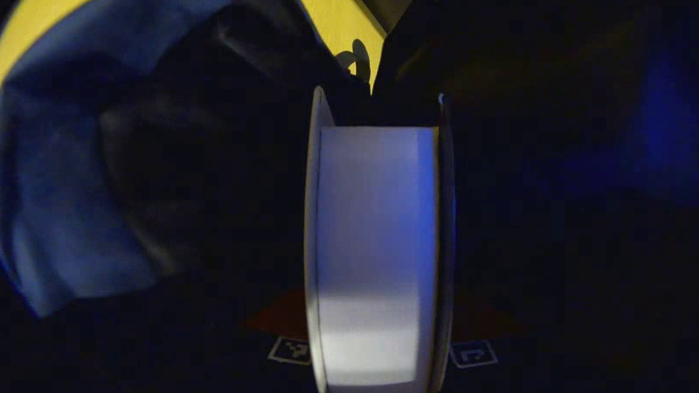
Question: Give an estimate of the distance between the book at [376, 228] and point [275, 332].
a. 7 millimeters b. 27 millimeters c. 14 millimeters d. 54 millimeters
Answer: d.

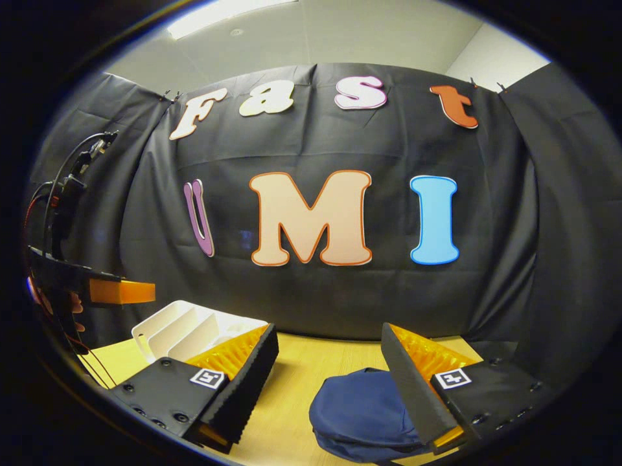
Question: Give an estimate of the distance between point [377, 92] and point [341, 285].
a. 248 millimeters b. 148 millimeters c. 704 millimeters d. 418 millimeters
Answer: c.

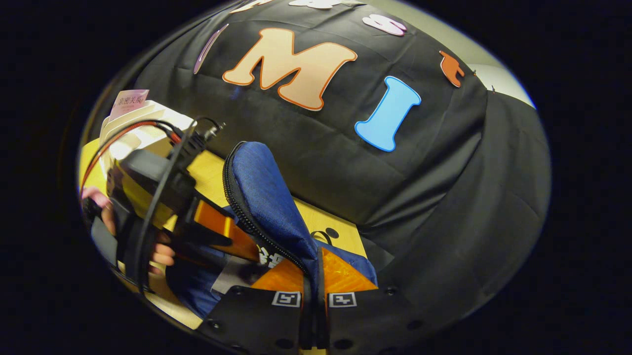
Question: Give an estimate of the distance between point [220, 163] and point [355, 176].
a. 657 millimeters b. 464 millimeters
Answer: b.

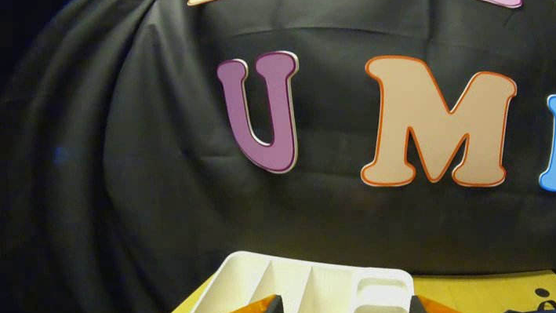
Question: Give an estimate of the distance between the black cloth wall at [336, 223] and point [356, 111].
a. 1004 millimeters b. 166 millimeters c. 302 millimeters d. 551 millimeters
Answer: c.

